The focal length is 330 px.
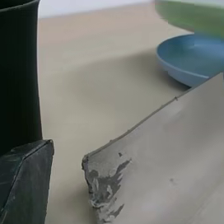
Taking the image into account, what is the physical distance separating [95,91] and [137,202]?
17.1 cm

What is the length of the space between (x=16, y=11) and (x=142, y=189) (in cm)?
11.9

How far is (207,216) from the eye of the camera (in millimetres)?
181

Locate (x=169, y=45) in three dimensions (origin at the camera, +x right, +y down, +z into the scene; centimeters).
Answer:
(7.3, -8.5, 41.4)

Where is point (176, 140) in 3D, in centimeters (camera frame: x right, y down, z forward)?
(4.2, 1.9, 21.1)

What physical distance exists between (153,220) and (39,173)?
10.6 centimetres

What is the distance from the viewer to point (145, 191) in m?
0.19

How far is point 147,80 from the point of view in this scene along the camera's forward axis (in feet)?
1.20

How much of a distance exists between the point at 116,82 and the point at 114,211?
201 millimetres

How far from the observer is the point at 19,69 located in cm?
15.3

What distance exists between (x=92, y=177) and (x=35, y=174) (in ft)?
0.26

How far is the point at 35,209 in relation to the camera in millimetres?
82

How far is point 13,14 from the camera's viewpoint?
13.8cm

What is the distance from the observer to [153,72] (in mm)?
387

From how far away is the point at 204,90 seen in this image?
226 millimetres

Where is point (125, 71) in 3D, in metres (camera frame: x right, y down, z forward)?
(0.016, -0.048, 0.390)

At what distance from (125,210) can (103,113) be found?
12.6 cm

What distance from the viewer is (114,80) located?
0.36 m
